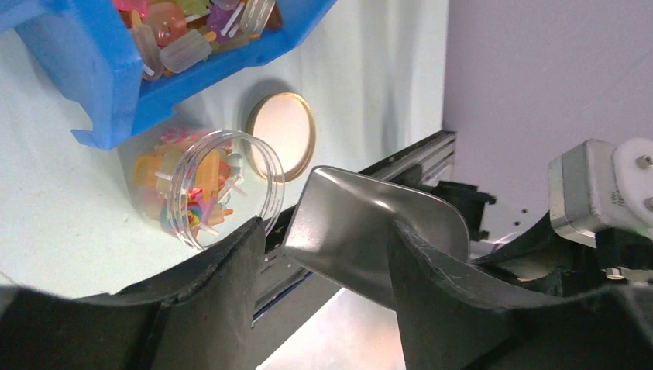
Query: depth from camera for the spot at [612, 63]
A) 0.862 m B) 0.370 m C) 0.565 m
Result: C)
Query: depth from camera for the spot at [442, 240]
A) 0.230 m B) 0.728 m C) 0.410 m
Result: A)
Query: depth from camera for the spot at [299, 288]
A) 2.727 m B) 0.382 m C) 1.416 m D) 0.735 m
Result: B)
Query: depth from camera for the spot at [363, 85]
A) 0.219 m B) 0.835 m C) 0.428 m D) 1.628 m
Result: C)
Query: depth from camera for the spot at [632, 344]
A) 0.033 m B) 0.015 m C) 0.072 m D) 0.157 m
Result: A)
